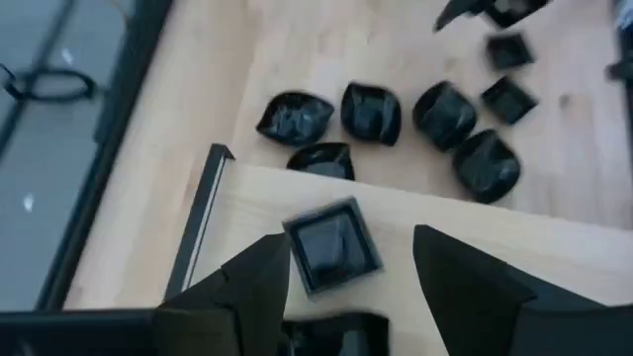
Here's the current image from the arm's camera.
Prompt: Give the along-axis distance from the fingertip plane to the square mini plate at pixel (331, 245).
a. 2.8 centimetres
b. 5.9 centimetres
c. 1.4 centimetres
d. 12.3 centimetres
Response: d

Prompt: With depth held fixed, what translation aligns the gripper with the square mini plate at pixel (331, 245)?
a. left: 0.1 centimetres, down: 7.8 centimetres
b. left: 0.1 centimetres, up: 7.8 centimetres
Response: a

